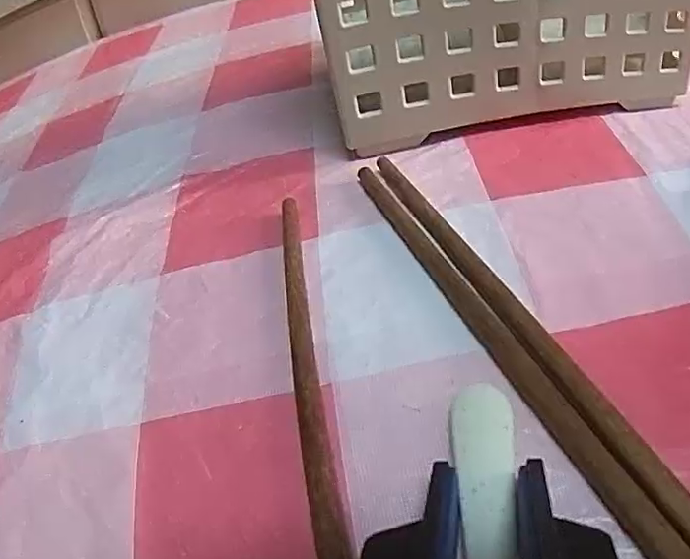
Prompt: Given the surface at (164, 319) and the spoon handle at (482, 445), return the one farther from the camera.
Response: surface at (164, 319)

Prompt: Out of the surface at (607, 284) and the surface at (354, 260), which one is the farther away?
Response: surface at (354, 260)

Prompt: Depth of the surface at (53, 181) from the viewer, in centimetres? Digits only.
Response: 28

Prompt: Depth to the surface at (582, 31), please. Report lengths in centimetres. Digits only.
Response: 19

